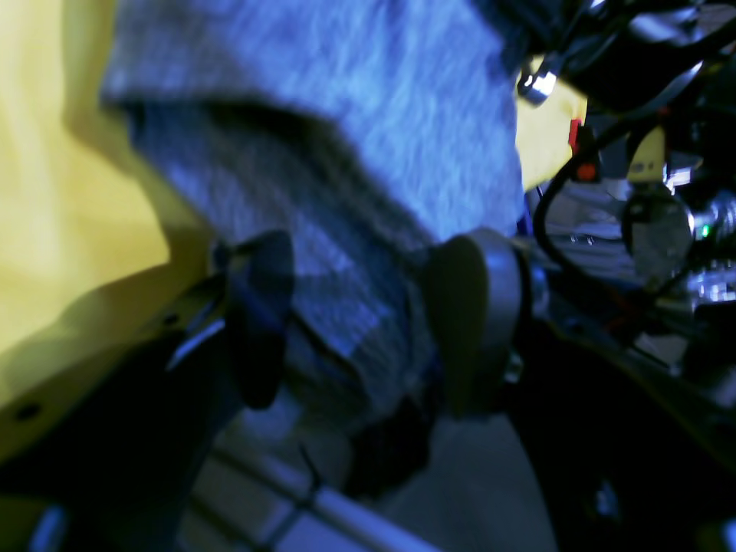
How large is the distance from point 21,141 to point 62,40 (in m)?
0.028

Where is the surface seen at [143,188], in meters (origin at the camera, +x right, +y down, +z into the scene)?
(-0.066, -0.026, 0.124)

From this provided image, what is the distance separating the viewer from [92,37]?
0.111m

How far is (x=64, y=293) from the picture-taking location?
0.391 ft

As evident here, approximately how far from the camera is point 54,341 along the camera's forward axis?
0.118 m

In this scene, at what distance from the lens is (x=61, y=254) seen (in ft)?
0.384

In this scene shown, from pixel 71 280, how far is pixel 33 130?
40 millimetres

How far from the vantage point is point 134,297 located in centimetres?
13.3

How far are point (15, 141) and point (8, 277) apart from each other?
34mm

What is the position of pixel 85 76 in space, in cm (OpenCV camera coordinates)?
(-7.5, -5.3, 11.2)

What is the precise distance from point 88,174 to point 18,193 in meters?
0.017

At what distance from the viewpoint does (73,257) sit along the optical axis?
120 millimetres

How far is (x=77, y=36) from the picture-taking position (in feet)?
0.359

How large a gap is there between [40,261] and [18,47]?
2.07 inches

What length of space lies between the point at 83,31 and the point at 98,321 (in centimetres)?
7.9

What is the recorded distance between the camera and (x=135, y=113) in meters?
0.114

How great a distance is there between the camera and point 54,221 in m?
0.115

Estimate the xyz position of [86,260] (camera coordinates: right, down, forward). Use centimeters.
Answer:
(-8.1, -0.5, 12.2)
